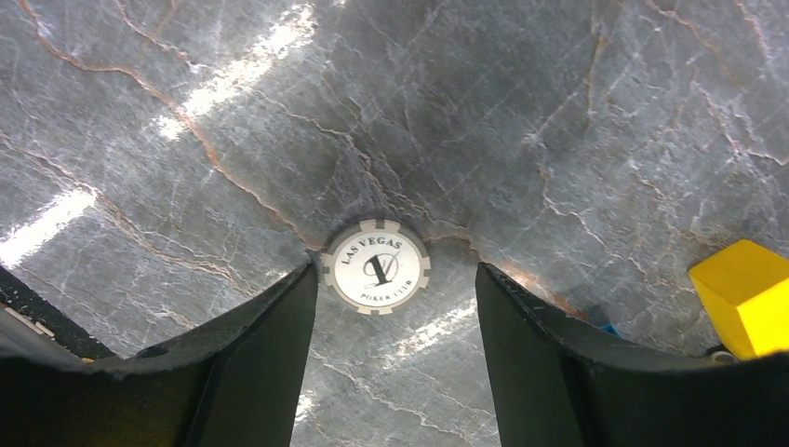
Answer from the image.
Measured against the yellow curved block and the thin poker chip, the gripper tips sit closer to the thin poker chip.
